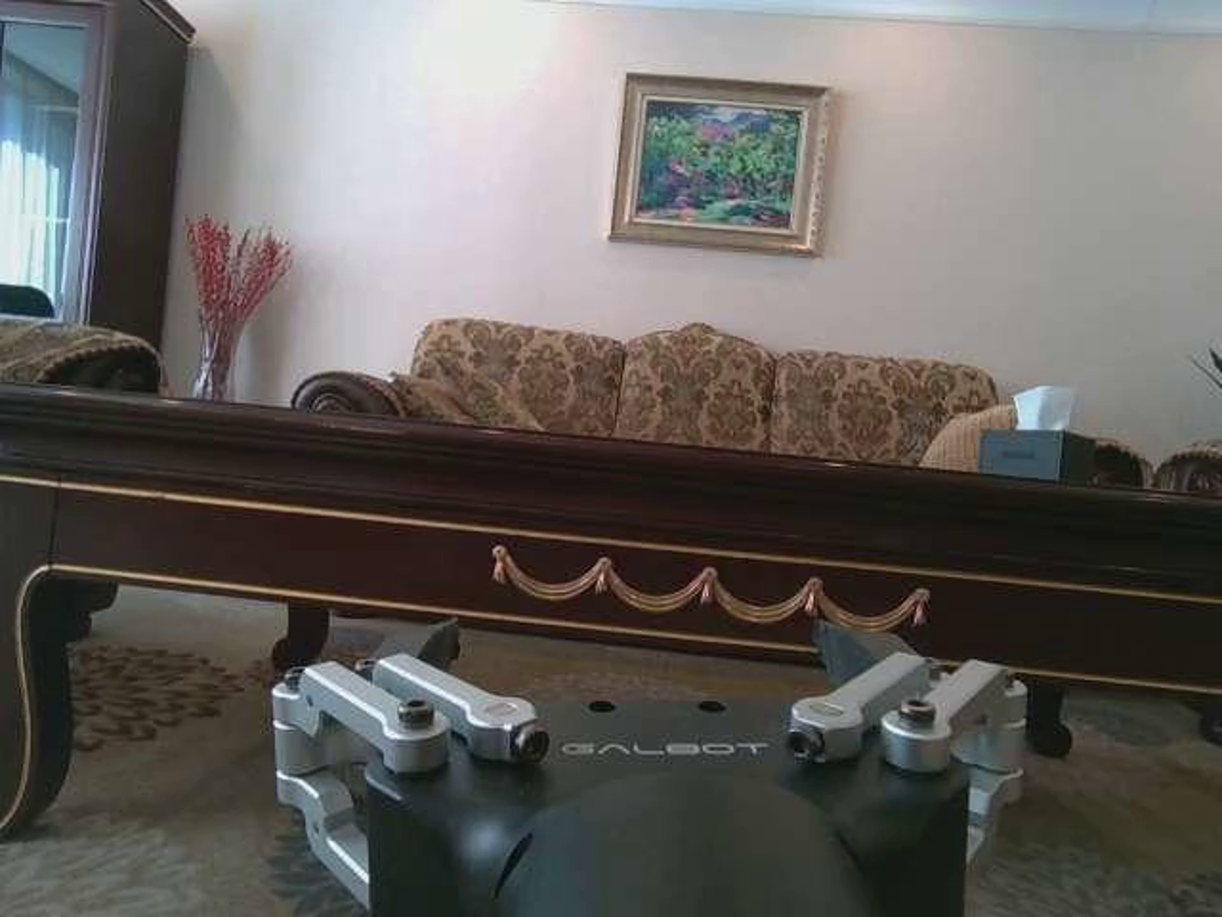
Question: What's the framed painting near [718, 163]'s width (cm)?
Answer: 78.1 centimeters

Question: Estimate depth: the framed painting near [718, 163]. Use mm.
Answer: 2841 millimeters

